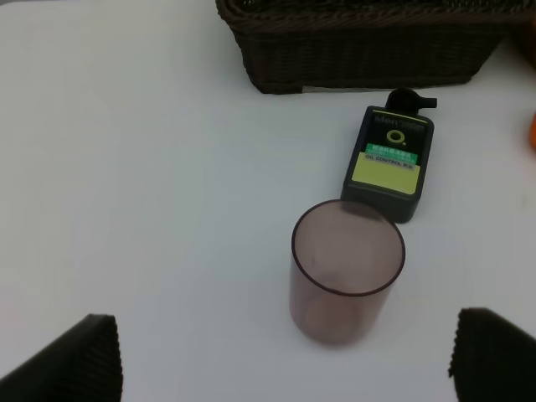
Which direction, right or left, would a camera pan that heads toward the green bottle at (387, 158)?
right
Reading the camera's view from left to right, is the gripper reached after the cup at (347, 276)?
no
